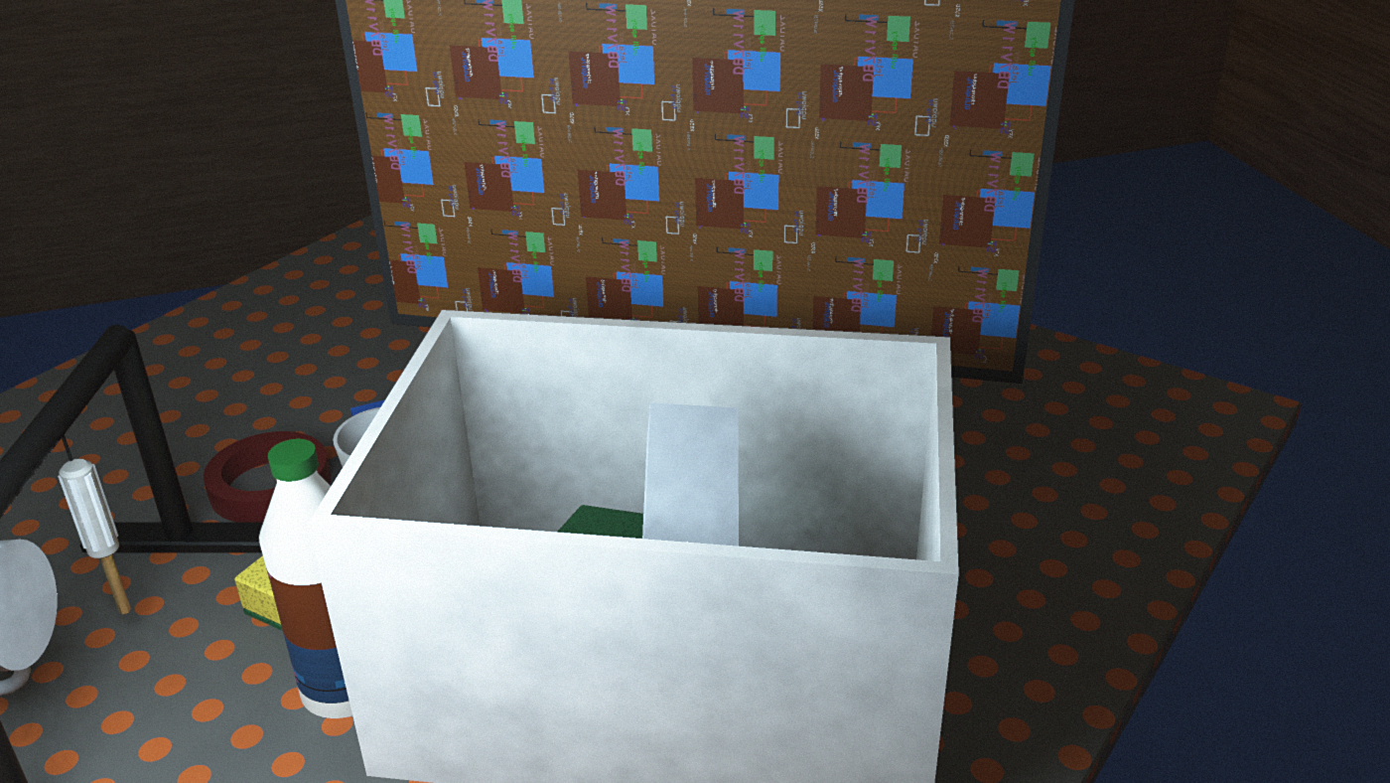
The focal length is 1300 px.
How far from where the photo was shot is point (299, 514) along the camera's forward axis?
85.1 centimetres

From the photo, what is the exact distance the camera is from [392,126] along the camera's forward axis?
1044 mm

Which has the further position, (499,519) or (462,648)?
(499,519)

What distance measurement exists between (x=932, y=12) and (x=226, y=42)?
256.9cm

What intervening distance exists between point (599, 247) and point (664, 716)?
1.346 feet

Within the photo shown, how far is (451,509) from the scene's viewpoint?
1006mm

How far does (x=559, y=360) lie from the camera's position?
98.3cm

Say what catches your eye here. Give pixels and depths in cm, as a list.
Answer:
- screwdriver (93,521): 93.3 cm

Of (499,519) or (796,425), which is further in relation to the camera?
(499,519)

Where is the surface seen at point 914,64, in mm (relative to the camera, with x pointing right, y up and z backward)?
(157, 233, -925)

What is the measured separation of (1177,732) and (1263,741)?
129 mm

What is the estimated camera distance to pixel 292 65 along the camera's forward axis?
10.283 ft

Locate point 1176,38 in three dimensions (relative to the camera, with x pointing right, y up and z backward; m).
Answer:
(1.411, 1.035, -3.807)

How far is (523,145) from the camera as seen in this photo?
3.371 feet

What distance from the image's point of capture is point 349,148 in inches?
129.15

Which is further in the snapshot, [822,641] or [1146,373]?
[1146,373]

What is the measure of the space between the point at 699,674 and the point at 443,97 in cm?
50.5

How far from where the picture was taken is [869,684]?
2.542 ft
